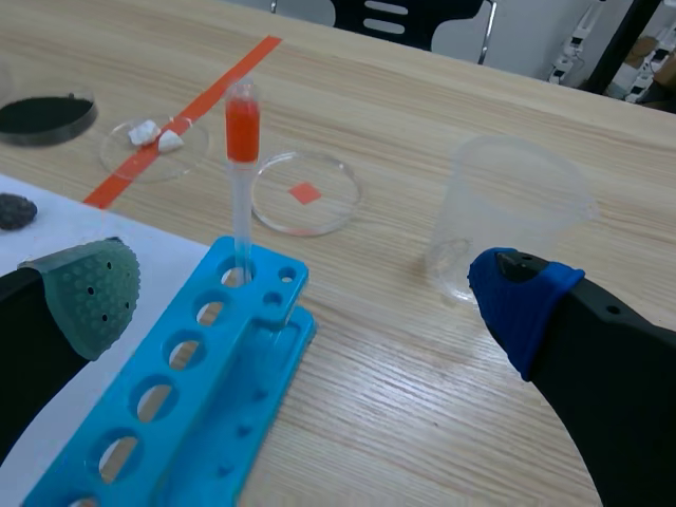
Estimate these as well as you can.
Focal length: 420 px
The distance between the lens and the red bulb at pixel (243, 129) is six inches.
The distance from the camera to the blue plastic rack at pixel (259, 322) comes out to seven inches.
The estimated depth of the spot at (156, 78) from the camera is seventeen inches.
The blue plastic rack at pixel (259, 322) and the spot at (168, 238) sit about six inches from each other.
